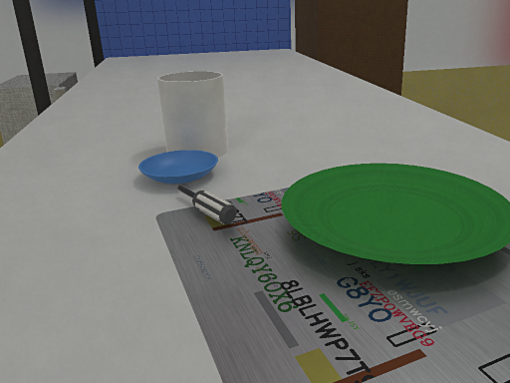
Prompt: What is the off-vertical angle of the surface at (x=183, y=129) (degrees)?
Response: 0 degrees

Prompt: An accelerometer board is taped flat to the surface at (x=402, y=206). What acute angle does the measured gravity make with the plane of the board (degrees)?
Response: 90 degrees

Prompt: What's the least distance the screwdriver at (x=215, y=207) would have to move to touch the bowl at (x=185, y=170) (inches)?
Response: 0.6 inches

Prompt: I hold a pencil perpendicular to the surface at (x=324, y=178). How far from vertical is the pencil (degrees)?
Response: 22 degrees

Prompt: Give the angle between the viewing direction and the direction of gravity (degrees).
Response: 66 degrees

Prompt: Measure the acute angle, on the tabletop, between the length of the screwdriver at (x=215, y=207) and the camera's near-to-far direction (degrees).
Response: 37 degrees

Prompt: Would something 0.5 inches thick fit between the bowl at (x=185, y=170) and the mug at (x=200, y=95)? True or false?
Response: false

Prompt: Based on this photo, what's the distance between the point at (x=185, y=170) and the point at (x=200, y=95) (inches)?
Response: 4.2 inches

